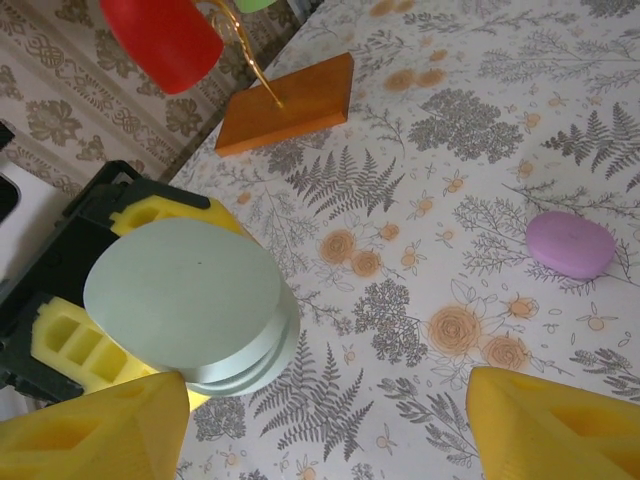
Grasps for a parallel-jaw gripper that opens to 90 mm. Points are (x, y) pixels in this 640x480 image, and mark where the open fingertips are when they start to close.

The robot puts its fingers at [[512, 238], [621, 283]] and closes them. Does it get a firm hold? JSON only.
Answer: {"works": true}

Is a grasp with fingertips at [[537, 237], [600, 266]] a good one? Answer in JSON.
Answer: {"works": false, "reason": "too_narrow"}

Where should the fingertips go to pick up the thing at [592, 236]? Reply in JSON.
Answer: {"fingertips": [[522, 230], [619, 274]]}

